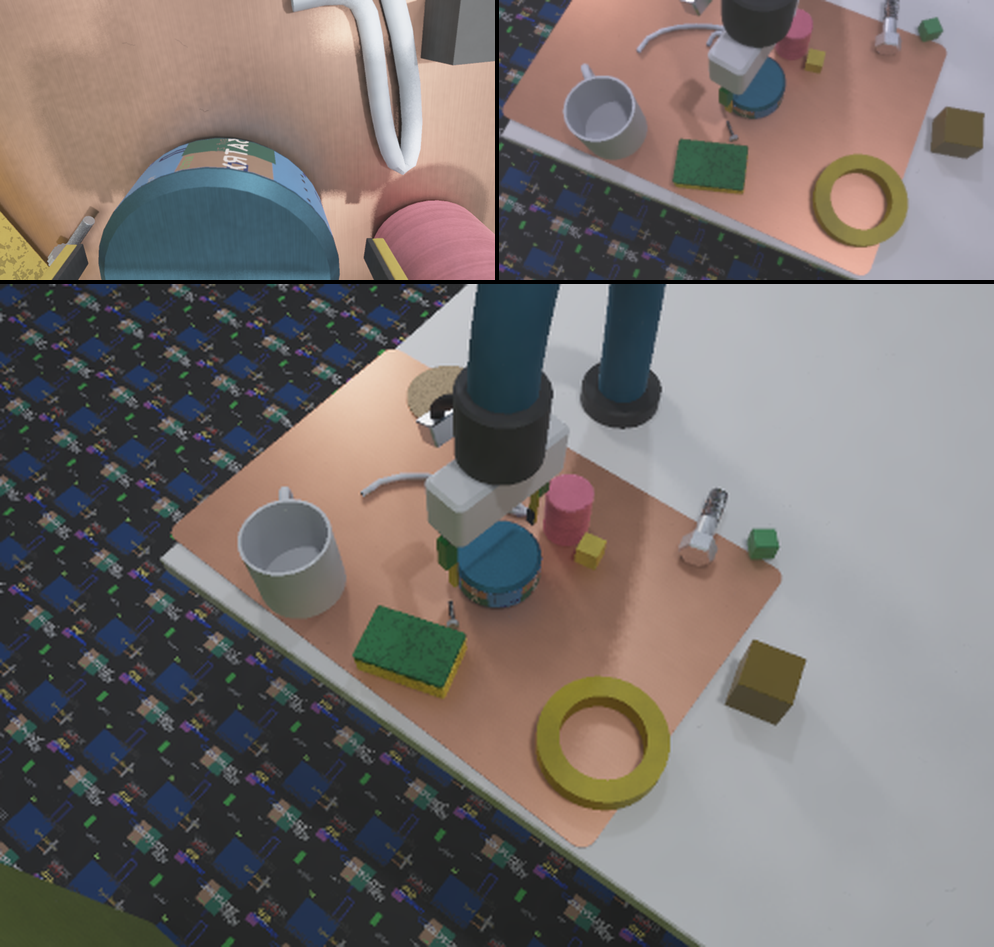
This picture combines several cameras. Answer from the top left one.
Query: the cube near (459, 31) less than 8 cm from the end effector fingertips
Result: No
